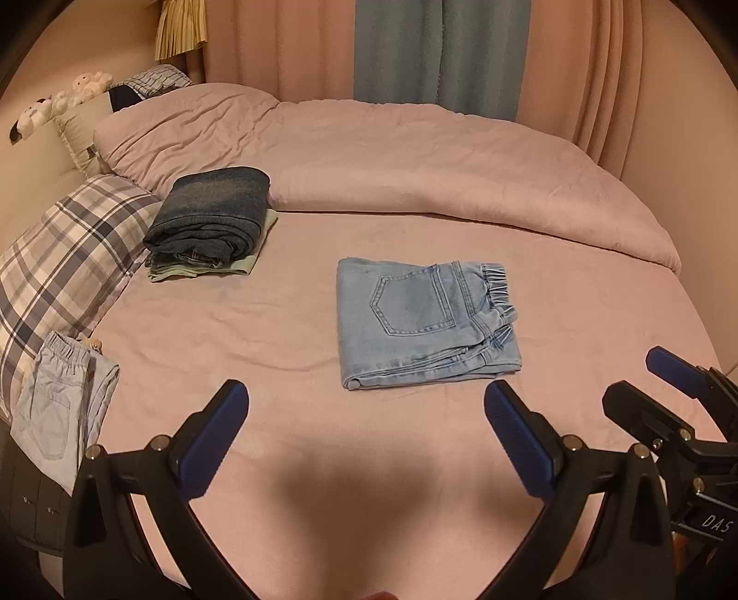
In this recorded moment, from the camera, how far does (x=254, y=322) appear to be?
371 mm

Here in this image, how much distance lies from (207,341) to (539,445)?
38.7 cm

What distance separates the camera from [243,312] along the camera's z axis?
15.03 inches

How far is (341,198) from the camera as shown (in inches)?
21.20

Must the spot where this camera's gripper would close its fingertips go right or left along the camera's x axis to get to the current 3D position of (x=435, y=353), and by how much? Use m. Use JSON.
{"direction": "right", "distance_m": 0.076}

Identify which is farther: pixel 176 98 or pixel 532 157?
pixel 532 157

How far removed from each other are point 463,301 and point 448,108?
3.752 feet

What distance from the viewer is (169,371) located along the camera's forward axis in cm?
30.8

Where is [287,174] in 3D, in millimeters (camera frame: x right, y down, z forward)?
(-170, -276, 539)

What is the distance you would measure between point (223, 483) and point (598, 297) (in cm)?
66.6

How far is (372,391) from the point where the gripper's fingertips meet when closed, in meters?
0.19

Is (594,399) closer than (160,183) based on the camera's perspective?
Yes

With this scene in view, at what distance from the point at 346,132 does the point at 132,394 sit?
2.874 ft

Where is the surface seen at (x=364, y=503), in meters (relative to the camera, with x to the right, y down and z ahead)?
(-0.004, 0.191, 0.231)

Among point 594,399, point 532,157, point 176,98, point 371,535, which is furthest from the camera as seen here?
point 532,157

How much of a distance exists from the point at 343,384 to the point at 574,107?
1.73m

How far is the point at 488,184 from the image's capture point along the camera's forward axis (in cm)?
54.1

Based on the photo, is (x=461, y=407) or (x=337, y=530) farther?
(x=461, y=407)

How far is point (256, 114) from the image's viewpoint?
79.2 cm

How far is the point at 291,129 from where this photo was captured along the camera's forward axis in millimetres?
793

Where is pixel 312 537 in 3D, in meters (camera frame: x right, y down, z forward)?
(-0.054, 0.221, 0.204)

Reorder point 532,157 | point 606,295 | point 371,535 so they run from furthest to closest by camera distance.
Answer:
point 532,157, point 606,295, point 371,535

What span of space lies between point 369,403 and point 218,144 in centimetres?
79.5

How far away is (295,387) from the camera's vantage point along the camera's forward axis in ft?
1.03

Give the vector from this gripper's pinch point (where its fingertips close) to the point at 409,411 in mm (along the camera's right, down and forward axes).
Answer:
(46, 81, 168)

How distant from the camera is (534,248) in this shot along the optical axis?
51.5cm

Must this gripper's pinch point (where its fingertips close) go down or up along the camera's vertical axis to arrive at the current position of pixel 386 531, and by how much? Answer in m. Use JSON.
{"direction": "down", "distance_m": 0.180}
